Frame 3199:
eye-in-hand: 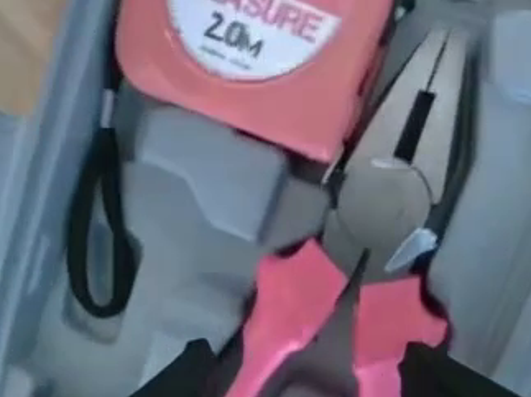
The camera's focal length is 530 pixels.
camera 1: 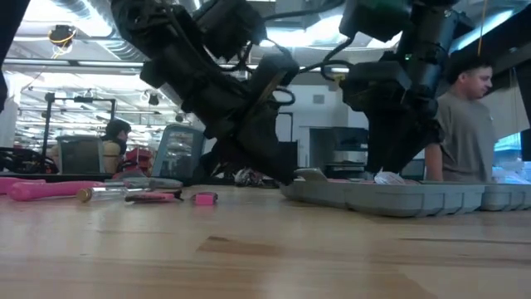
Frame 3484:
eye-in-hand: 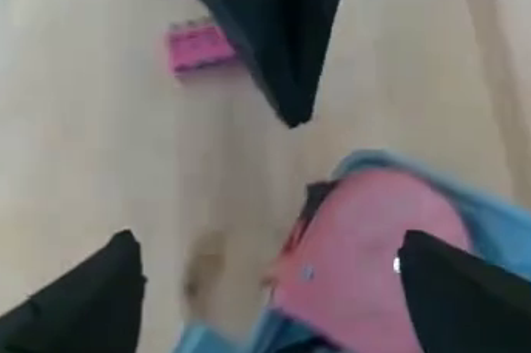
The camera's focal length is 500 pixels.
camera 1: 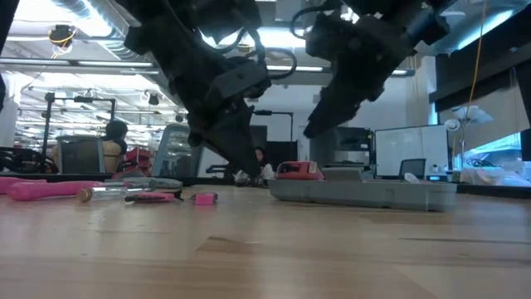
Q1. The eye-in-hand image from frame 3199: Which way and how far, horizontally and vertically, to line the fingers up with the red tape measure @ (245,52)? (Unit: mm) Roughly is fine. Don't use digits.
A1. Sixteen millimetres left, sixty-one millimetres up.

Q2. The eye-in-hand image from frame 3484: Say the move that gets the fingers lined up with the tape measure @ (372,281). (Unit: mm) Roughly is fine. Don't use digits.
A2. Thirty-two millimetres right, twenty-five millimetres down.

